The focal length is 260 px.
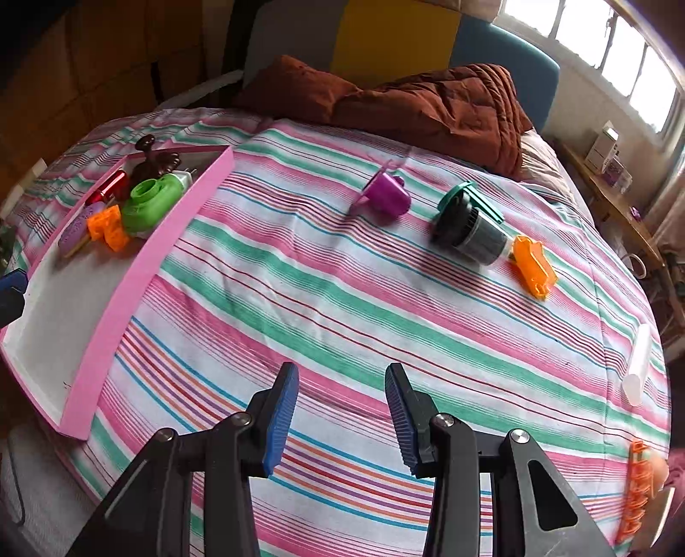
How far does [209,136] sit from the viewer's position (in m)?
0.30

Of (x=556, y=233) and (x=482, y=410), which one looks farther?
(x=556, y=233)

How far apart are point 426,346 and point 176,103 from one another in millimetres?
930

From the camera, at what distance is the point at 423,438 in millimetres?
72

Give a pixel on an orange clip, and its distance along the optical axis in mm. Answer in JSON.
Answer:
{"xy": [533, 265], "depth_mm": 212}

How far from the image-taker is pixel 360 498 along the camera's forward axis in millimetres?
117

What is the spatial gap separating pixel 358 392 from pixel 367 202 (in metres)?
0.17

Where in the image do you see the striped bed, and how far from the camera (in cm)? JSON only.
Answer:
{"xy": [342, 300], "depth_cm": 18.5}

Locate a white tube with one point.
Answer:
(638,364)

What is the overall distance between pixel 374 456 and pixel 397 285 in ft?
0.40

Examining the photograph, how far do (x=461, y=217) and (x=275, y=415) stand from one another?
191mm

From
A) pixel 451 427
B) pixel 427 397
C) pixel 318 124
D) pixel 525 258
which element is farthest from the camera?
pixel 318 124

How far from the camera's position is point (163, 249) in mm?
172

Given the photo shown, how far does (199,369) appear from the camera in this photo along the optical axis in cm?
14.2

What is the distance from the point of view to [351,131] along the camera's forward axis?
32.7cm

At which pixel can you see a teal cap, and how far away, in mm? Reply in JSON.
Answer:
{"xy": [488, 205], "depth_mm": 225}

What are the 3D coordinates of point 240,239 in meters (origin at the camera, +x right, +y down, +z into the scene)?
(-0.083, -0.049, 0.203)

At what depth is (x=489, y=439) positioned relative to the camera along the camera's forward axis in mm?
69

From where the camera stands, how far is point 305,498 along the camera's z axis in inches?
4.45

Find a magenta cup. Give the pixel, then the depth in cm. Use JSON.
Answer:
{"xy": [387, 195], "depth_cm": 21.5}

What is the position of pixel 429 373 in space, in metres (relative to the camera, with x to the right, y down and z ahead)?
(0.059, 0.049, 0.165)

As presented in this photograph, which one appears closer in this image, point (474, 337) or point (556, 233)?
point (474, 337)
